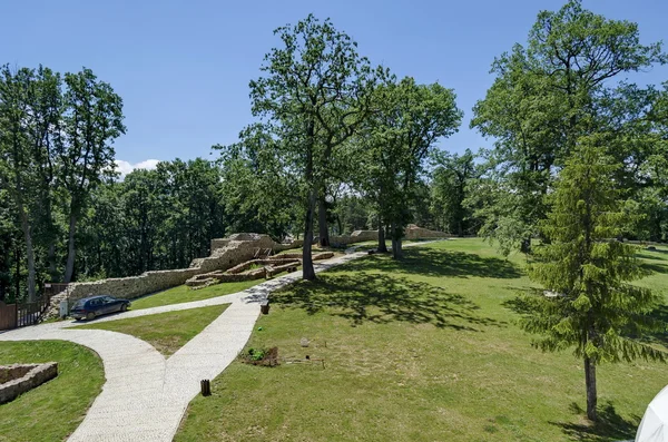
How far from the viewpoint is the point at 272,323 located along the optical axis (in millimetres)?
16328

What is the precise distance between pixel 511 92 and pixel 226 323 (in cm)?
1990

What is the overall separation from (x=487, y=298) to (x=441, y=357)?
9.40 metres

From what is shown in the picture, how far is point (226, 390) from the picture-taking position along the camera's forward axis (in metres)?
10.0

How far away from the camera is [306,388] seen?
1032 cm

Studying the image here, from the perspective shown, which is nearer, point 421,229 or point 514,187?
point 514,187

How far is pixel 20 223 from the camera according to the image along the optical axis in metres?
33.0

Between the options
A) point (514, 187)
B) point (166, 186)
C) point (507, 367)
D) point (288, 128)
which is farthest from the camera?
point (166, 186)

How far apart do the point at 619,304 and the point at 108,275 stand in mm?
56346

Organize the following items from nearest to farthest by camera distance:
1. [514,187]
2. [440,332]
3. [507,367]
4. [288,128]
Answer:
[507,367] < [440,332] < [514,187] < [288,128]

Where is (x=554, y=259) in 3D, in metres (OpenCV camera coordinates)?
(6.21, 1.10, 10.28)

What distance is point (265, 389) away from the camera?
1013cm

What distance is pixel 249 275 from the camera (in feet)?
88.2

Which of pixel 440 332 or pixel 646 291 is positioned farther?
pixel 440 332

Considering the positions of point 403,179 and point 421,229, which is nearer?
point 403,179

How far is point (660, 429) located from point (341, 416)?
611 centimetres

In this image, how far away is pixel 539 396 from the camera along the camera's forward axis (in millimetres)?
10656

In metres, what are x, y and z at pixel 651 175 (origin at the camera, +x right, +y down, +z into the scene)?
(14.78, -2.12, 17.00)

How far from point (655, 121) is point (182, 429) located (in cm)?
2411

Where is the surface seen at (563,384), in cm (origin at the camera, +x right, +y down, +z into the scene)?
(726, 517, 1154)

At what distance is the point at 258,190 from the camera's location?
23453 millimetres

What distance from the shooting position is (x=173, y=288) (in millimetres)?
26656

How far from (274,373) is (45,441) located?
18.1 feet
